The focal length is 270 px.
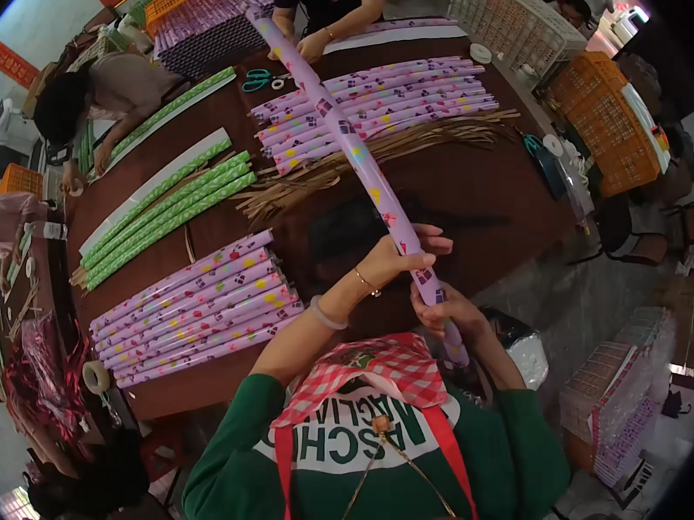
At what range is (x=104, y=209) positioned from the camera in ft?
1.993

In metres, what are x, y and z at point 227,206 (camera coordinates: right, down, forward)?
(-0.305, -0.140, 0.623)

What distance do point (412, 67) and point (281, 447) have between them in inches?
35.01

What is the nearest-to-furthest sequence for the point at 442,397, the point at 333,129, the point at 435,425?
the point at 435,425 → the point at 442,397 → the point at 333,129

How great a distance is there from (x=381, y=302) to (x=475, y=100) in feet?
2.251

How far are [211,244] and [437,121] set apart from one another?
27.00 inches

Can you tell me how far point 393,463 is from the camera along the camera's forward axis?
0.184 meters

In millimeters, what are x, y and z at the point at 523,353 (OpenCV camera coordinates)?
(676, 345, 800)

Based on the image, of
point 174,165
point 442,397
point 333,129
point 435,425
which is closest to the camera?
point 435,425

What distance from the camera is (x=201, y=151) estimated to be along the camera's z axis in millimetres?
613

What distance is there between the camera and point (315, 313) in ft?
1.234

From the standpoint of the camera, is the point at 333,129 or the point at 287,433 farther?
the point at 333,129

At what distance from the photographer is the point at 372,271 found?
359 millimetres

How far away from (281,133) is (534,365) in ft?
3.875

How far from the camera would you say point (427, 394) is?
25.4 centimetres

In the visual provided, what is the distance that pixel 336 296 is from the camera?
1.221 ft

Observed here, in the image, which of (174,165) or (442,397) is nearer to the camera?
(442,397)

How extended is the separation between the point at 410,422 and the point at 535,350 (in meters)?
0.914

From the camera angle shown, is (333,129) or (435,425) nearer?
(435,425)

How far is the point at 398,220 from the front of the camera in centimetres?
33.9

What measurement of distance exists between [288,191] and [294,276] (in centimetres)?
20.3

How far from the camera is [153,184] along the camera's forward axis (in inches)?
23.77

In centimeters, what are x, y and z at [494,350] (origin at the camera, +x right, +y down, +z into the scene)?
(24.9, 14.8, 37.6)
